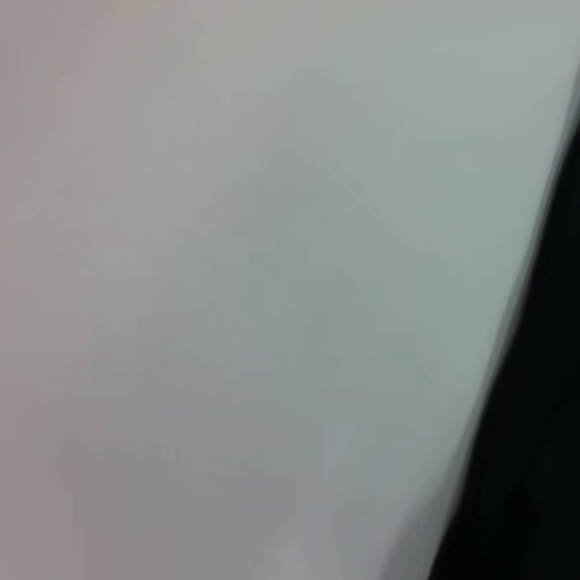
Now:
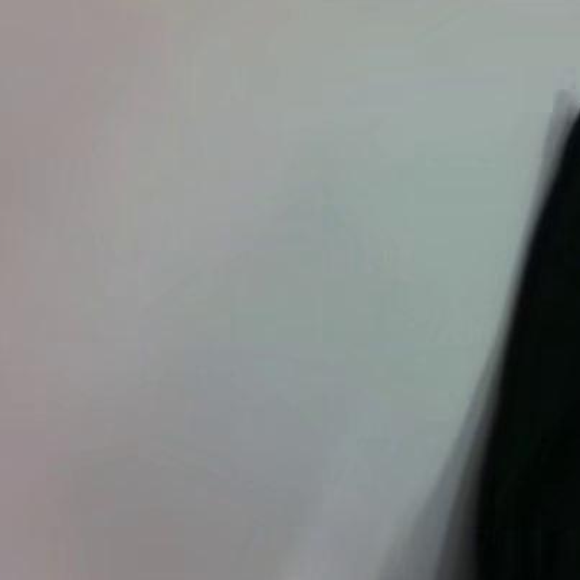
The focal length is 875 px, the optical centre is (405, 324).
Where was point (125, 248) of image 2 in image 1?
[181, 150]
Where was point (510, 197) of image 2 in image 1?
[538, 133]
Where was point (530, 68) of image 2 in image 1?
[562, 6]
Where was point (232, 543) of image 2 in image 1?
[273, 443]
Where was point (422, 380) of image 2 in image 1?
[450, 305]
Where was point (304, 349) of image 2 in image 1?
[343, 264]
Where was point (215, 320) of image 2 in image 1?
[262, 229]
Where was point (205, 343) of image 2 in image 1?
[252, 250]
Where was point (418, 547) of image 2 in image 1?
[441, 463]
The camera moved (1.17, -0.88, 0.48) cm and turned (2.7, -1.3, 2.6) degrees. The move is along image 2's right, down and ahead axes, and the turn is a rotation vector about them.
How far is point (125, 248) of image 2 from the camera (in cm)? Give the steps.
Match in image 1: (181, 150)
Lens distortion: small
With the camera's turn undone = (181, 150) rotated by (-2.7, 1.3, -2.6) degrees = (197, 203)
Parallax in x = 197 - 125 = 72 px
Pixels from centre = 197 - 405 = -208 px
Depth = (focal length * move right - pixels from centre * move ahead) / parallax = (875 * 1.17 - (-208) * 0.48) / 72 = (1023.75 - (-99.84)) / 72 = 1123.59 / 72 = 15.6 cm
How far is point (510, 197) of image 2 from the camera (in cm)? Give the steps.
Match in image 1: (538, 133)
Lens distortion: small
With the camera's turn undone = (538, 133) rotated by (-2.7, 1.3, -2.6) degrees = (549, 169)
Parallax in x = 549 - 510 = 39 px
Pixels from centre = 549 - 405 = 144 px
Depth = (focal length * move right - pixels from centre * move ahead) / parallax = (875 * 1.17 - 144 * 0.48) / 39 = (1023.75 - 69.12) / 39 = 954.63 / 39 = 24.5 cm
